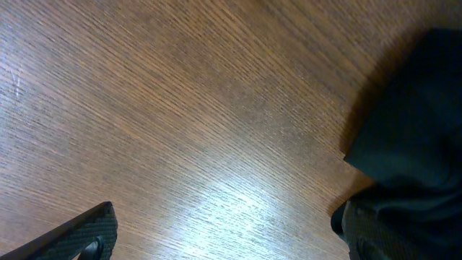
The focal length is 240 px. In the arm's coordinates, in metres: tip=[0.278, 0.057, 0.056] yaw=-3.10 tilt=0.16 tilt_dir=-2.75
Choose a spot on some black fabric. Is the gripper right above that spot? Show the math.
Black fabric: at (405, 152)
Spot straight below the gripper: (214, 140)
Error right in the picture ≈ 0.133 m
Error up in the picture ≈ -0.009 m
Picture right, in the arm's axes = (cos(yaw), sin(yaw)) = (cos(-3.10), sin(-3.10)) = (-0.999, -0.042)
Picture up, in the arm's axes = (-sin(yaw), cos(yaw)) = (0.042, -0.999)
Move = error right × picture right + error up × picture up = 0.133 × (-0.999, -0.042) + (-0.009) × (0.042, -0.999) = (-0.133, 0.003) m
Target = tip + move = (0.278, 0.057) + (-0.133, 0.003) = (0.145, 0.060) m
Distance to move = √((-0.133)² + 0.003²) = 0.133 m
Lined up (within 0.02 m)? 0.133 ≥ 0.02, so no
